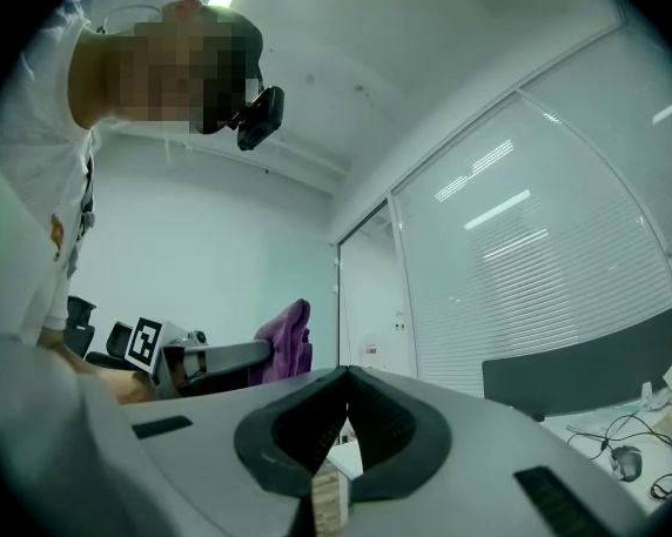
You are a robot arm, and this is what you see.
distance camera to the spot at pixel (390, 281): 2.06 meters.
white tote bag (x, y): White tote bag not found.
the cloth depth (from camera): 0.18 meters.
